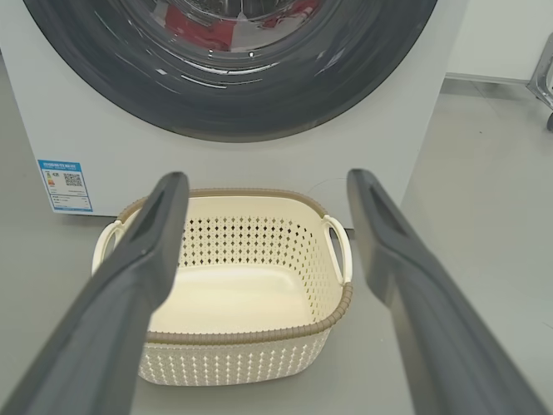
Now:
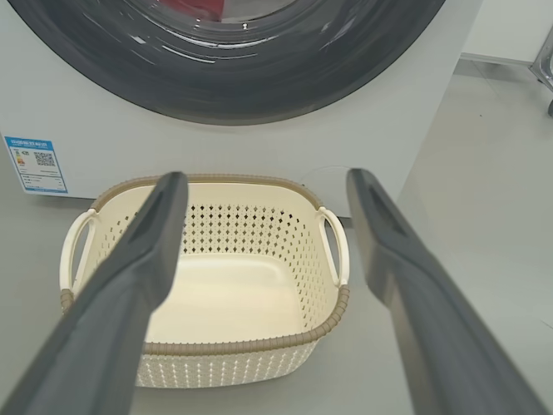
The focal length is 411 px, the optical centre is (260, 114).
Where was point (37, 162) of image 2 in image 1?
[66, 183]
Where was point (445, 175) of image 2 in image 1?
[447, 190]
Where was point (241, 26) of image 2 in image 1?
[248, 54]
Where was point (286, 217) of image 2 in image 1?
[294, 227]
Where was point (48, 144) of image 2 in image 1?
[77, 165]
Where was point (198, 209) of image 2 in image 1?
[213, 221]
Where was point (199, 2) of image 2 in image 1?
[210, 35]
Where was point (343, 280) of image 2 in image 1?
[346, 279]
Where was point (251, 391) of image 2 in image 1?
[266, 390]
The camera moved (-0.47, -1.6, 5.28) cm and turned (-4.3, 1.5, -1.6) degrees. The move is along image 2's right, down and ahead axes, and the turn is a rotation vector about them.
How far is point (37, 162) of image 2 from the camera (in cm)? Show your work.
Match in image 1: (66, 183)
Lens distortion: small
Without the rotation = (66, 183) rotated by (4.3, -1.5, 1.6) degrees = (53, 147)
Parallax in x = 53 - 37 = 16 px
Pixels from centre = 53 - 260 = -207 px
Depth = (focal length * move right - pixels from centre * move ahead) / parallax = (411 * (-0.47) - (-207) * 5.28) / 16 = (-193.17 - (-1092.96)) / 16 = 899.79 / 16 = 56.2 cm
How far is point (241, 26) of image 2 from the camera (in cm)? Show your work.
Match in image 1: (248, 54)
Lens distortion: small
Without the rotation = (248, 54) rotated by (4.3, -1.5, 1.6) degrees = (239, 22)
Parallax in y = 22 - 26 = -4 px, too small to triangulate
Depth by eye ≈ 45.5 cm
